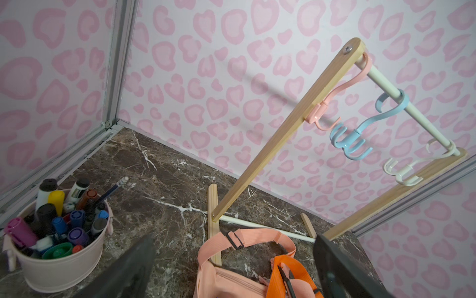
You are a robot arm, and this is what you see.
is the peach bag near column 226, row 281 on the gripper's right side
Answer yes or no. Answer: No.
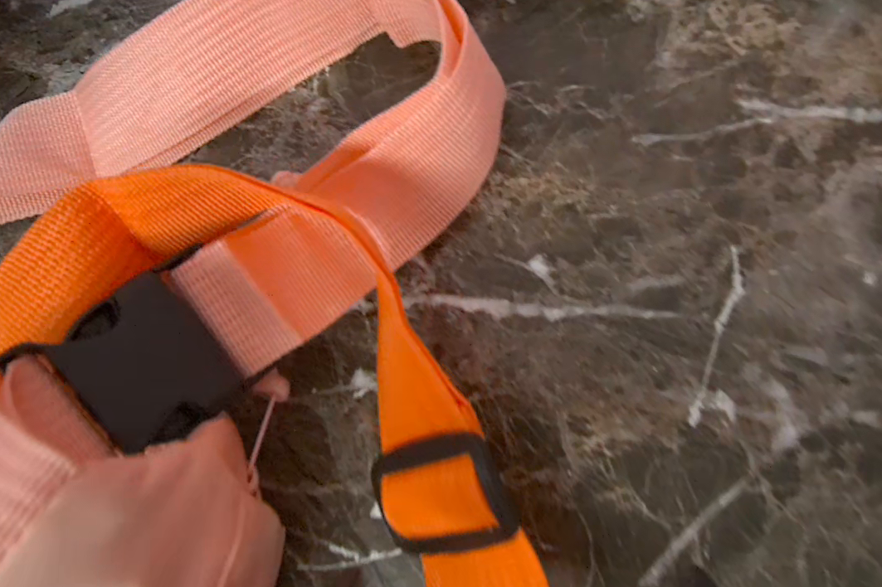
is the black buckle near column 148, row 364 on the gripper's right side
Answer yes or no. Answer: No.
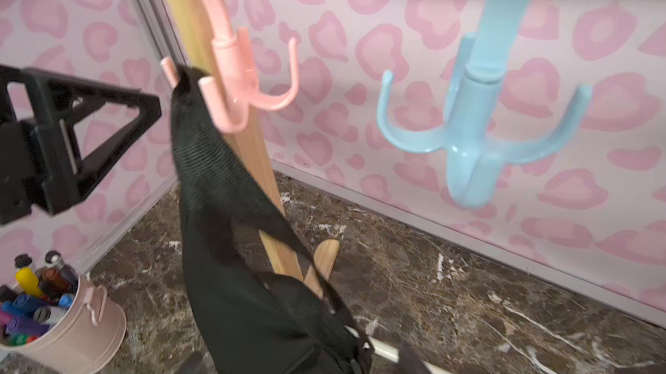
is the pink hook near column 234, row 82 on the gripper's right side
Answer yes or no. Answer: No.
